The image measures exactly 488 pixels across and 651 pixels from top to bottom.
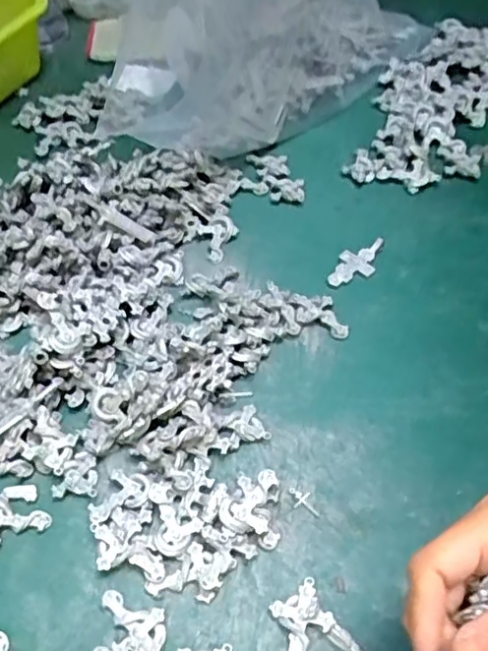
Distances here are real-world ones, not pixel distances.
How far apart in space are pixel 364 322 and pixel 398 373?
0.051 m

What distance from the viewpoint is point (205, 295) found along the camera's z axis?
490 millimetres

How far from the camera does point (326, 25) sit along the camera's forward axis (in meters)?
0.708

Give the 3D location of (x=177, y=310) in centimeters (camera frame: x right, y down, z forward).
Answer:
(-5.1, -1.0, 49.1)

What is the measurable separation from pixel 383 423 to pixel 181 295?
0.613ft

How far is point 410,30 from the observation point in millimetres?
734

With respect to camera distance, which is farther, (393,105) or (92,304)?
(393,105)

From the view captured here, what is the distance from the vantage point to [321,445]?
0.396 metres

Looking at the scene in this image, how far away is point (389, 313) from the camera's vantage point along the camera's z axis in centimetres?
47.5

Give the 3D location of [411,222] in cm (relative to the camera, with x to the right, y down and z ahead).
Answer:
(13.8, -8.2, 54.2)

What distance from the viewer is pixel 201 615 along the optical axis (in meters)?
0.328

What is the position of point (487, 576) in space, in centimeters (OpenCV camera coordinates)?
(9.5, 9.8, 23.4)

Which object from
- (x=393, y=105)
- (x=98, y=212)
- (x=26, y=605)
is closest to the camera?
(x=26, y=605)

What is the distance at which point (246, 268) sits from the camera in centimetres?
51.0

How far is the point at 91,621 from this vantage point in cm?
32.8

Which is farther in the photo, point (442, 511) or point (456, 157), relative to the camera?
point (456, 157)

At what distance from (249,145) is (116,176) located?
135mm

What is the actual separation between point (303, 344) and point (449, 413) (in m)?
0.111

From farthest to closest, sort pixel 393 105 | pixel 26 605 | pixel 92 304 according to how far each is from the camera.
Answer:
pixel 393 105
pixel 92 304
pixel 26 605

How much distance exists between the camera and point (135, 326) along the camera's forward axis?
0.468m

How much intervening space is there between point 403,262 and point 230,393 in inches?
7.22

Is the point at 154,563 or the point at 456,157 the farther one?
the point at 456,157

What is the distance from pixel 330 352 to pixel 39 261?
243 millimetres
